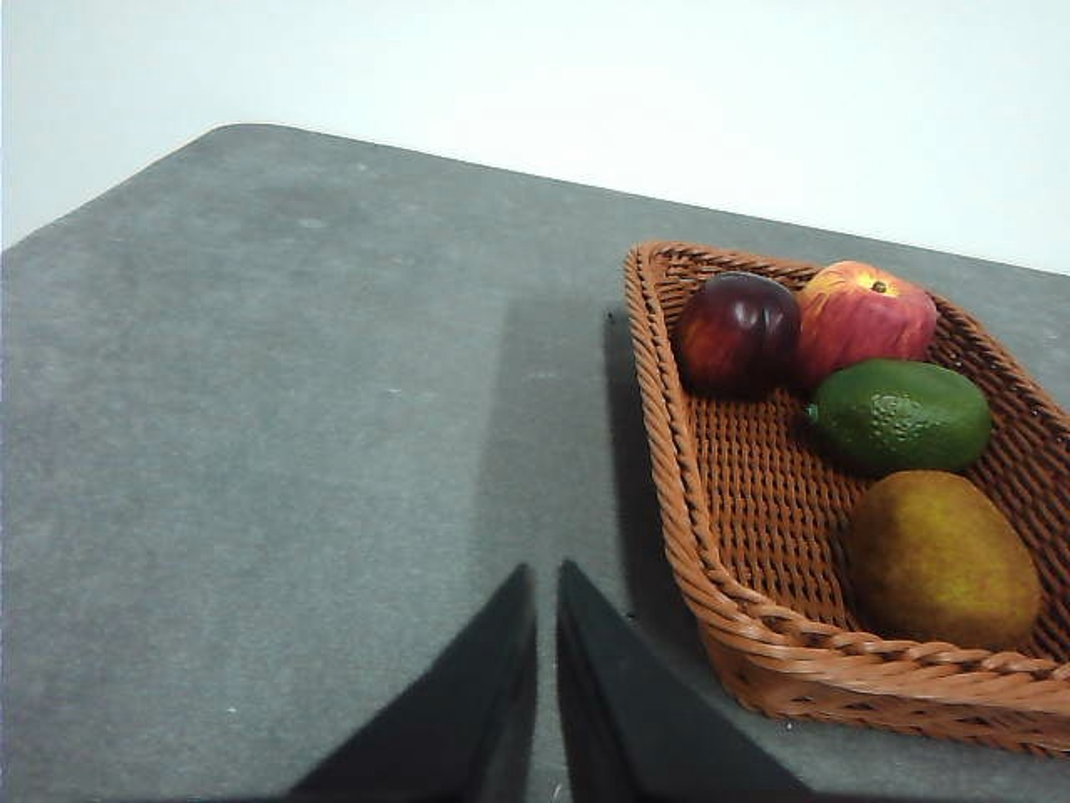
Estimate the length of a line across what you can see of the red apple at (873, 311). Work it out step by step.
True size ≈ 6.4 cm
Edges: (801, 331), (929, 297)
Apparent size = √((929 − 801)² + (331 − 297)²) = 132 px
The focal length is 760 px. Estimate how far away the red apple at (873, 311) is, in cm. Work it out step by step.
Distance from the camera = focal length × true size / apparent size = 760 × 6.4 / 132 = 36.8 cm
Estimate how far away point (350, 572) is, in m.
0.264
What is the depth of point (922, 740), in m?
0.252
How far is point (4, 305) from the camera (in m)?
0.359
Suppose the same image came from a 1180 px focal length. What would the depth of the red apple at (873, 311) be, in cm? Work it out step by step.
Distance from the camera = focal length × true size / apparent size = 1180 × 6.4 / 132 = 57.2 cm
